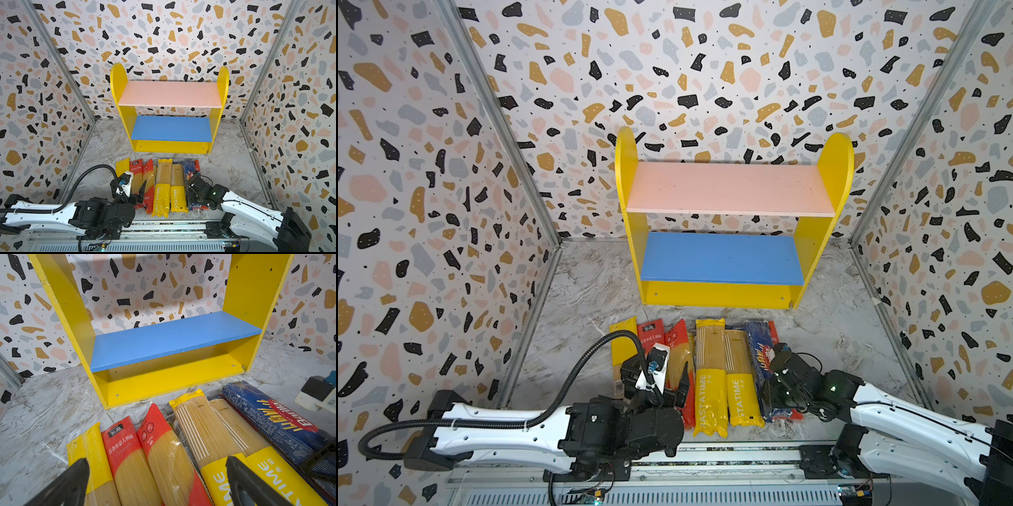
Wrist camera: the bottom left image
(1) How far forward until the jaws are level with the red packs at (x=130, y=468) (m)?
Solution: 0.128
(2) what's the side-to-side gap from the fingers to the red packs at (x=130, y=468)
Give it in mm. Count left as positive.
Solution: +56
